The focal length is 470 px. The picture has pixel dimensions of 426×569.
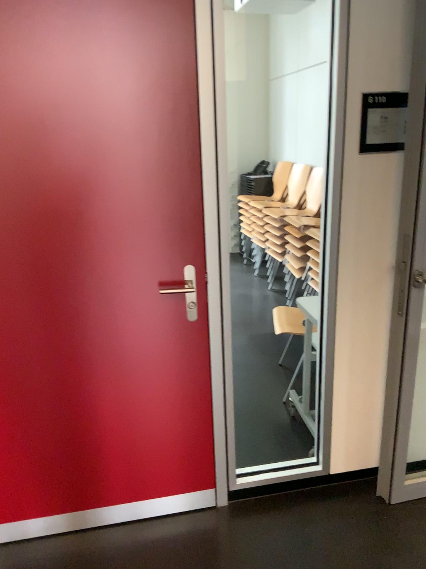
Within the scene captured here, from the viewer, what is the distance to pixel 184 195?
67.3 inches

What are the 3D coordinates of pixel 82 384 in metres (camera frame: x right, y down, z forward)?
(-0.50, 0.41, 1.84)

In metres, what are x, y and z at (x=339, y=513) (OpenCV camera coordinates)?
(0.55, 1.02, 2.05)

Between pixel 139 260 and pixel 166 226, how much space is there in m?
0.16

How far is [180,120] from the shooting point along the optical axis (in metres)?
1.63

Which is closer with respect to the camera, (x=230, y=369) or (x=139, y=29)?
(x=139, y=29)

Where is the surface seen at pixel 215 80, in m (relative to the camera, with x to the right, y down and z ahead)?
(0.01, -0.67, 1.60)

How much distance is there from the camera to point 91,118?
1560mm

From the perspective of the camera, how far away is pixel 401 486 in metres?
2.07

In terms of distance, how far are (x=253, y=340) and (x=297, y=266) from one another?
661mm

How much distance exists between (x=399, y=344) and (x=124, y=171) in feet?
4.18

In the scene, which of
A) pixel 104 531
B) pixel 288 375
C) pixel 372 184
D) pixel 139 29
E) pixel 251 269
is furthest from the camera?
pixel 251 269

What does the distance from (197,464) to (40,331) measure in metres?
0.89

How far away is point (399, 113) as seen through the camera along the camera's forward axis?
1.74m

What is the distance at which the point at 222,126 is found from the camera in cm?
168

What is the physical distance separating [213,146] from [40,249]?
27.7 inches

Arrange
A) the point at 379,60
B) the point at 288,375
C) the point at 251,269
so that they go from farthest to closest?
the point at 251,269, the point at 288,375, the point at 379,60

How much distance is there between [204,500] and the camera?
210 centimetres

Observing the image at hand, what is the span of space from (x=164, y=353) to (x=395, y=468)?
1.12 metres

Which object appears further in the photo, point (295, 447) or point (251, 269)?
point (251, 269)

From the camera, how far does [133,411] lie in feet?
6.28

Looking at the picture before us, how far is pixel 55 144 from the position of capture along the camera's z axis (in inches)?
61.7

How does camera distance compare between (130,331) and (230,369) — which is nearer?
(130,331)
